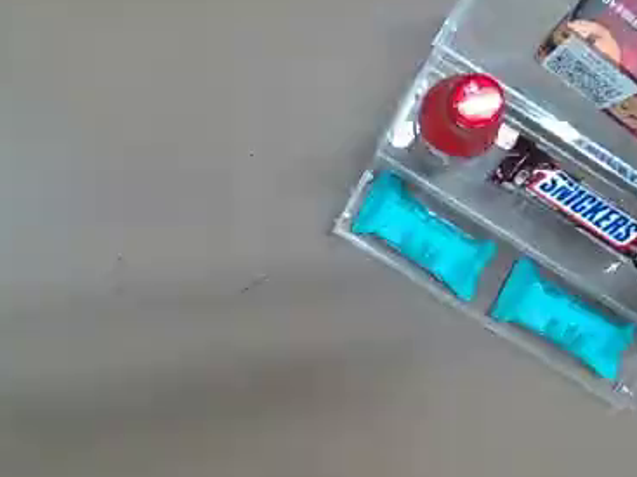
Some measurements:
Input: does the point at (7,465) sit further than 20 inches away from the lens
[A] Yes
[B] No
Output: [A]
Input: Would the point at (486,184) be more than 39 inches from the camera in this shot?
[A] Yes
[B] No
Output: [B]
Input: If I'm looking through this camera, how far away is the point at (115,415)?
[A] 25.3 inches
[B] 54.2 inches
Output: [A]
